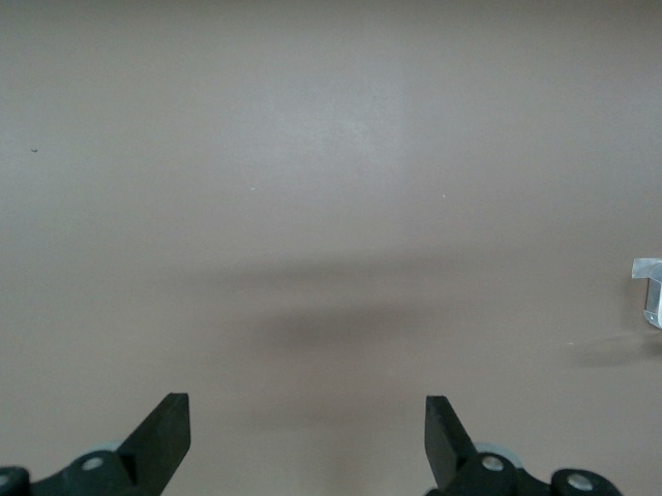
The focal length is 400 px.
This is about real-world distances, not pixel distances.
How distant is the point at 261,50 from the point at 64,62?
27.0 centimetres

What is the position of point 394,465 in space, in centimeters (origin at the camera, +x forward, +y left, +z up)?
(64.4, -9.8, -34.5)

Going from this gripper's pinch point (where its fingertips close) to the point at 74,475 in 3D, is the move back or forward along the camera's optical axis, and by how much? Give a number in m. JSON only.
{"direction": "back", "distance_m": 0.064}

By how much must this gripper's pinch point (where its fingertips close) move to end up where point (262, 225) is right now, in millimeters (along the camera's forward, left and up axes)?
(417, 94, 101)

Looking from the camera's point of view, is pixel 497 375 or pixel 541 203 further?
pixel 497 375

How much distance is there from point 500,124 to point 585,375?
1.347 feet

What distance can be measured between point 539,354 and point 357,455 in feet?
1.073

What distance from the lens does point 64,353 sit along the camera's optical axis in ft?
2.002

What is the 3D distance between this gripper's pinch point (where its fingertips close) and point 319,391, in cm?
48.4

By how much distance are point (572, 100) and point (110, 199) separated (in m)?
0.671

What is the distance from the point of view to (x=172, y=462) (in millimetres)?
134

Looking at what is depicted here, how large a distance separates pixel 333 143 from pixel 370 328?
0.277 m

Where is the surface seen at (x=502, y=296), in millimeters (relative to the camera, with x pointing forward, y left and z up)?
(601, -252, -66)

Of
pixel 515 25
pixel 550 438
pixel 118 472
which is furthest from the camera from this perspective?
pixel 550 438

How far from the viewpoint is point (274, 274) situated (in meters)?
0.593

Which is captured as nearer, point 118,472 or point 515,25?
point 118,472

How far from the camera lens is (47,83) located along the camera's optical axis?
548mm

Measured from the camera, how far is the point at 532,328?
0.609m

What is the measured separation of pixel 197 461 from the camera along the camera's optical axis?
2.101ft

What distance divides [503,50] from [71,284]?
0.705m

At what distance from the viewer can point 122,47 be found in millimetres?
541

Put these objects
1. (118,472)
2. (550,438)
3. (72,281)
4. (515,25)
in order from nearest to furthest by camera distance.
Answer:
(118,472) → (515,25) → (72,281) → (550,438)

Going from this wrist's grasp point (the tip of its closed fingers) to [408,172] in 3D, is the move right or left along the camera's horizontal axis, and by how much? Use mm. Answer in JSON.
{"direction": "right", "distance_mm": 115}

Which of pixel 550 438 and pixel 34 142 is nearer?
pixel 34 142

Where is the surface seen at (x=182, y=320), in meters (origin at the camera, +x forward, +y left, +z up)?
(0.603, 0.229, -0.103)

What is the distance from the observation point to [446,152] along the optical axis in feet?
1.859

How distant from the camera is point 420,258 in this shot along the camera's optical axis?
1.937 feet
